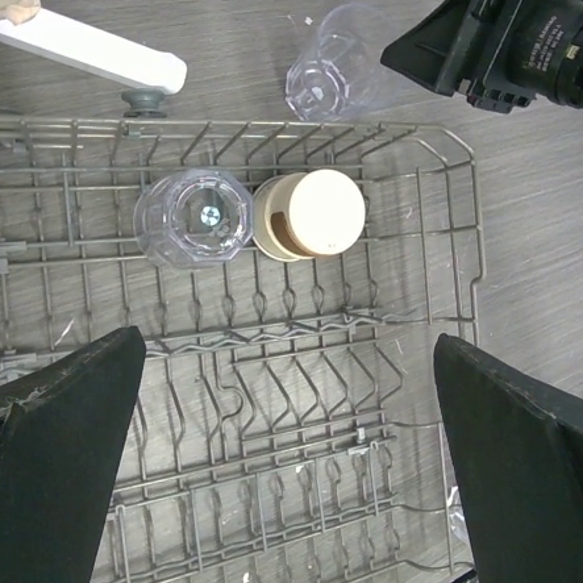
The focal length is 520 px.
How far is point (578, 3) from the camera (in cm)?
29.1
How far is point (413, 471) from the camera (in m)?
0.53
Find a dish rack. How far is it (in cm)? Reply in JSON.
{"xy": [284, 469], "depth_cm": 47.4}
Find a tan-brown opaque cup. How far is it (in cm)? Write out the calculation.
Location: (311, 212)
Edges: (303, 173), (314, 257)
Size in the image = √((314 − 303)² + (257 − 173)²) = 85 px
Physical size ≈ 6.2 cm
Depth = focal length × physical size ÷ size in the image = 520 × 6.2 ÷ 85 = 37.9 cm
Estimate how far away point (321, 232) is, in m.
0.39
